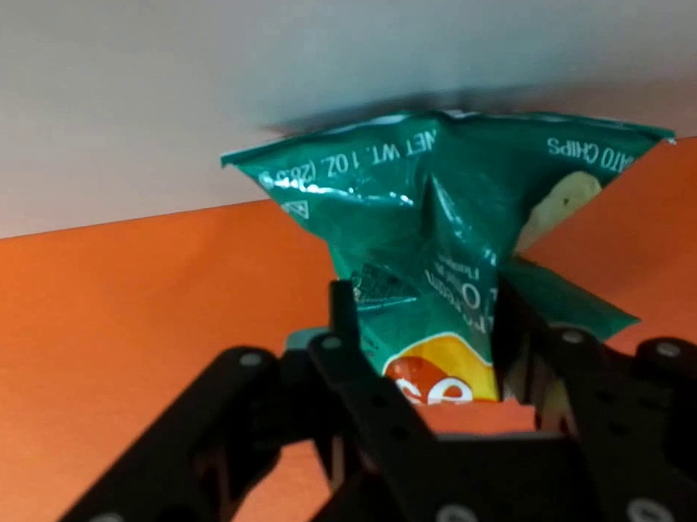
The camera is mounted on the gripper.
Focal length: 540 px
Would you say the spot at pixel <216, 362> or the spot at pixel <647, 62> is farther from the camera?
The spot at pixel <647, 62>

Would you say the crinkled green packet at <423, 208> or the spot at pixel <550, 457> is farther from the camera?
The crinkled green packet at <423, 208>

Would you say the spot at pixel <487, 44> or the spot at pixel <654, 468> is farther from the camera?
The spot at pixel <487, 44>

